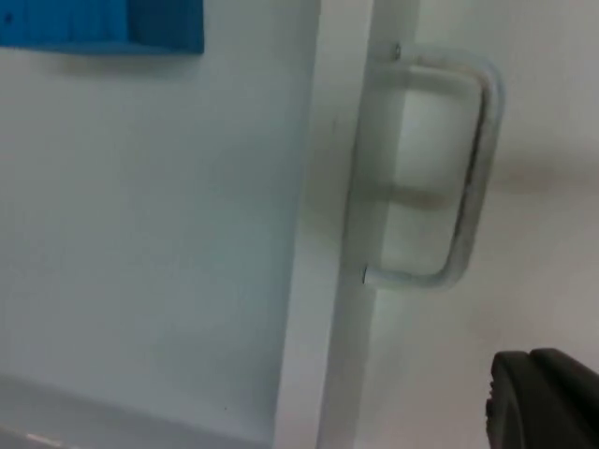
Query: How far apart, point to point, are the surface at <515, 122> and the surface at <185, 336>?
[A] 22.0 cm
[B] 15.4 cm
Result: B
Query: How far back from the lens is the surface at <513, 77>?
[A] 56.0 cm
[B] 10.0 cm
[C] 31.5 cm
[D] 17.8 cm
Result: D
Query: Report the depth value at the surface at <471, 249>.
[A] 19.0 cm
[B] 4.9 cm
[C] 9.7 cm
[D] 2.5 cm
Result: A
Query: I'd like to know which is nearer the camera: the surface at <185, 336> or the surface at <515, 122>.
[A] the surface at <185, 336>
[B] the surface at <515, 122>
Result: B
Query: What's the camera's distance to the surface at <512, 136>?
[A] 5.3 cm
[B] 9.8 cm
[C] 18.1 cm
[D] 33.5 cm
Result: C
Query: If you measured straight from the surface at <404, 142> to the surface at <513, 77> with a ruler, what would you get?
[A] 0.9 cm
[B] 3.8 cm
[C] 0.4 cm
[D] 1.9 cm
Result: B
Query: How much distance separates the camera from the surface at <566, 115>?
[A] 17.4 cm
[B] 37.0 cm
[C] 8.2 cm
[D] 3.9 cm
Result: A
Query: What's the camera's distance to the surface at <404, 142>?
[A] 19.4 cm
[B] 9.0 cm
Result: A
